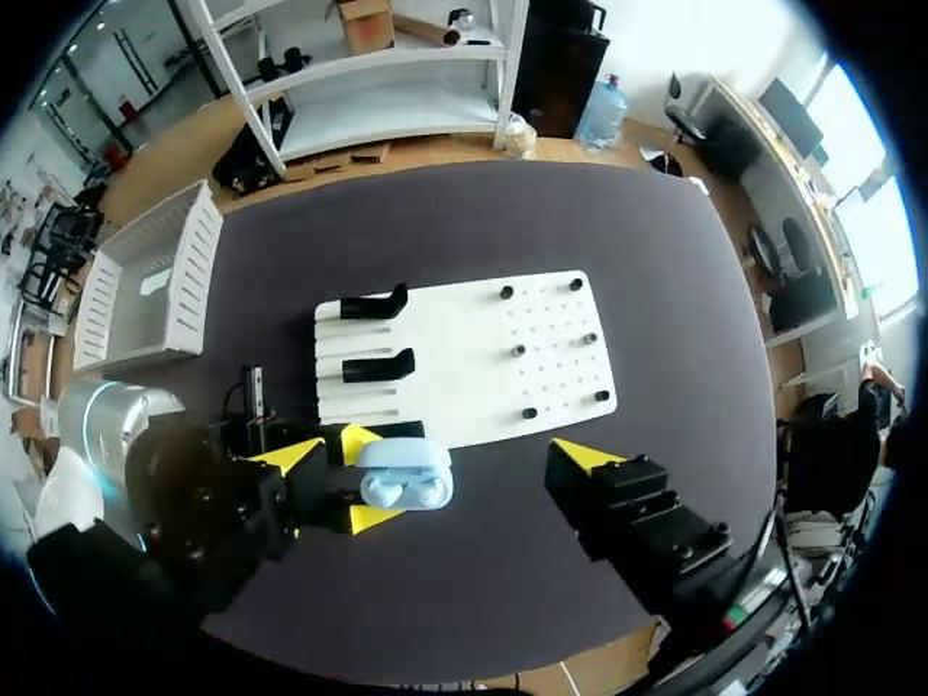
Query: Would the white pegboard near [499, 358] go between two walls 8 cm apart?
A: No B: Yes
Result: A
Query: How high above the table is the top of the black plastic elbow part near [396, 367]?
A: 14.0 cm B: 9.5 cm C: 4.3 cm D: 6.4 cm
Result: C
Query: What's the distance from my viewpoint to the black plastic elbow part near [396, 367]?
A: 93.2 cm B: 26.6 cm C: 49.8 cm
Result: B
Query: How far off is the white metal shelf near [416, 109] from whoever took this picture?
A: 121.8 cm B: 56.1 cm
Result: A
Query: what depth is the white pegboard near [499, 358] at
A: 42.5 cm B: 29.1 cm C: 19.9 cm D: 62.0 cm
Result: B
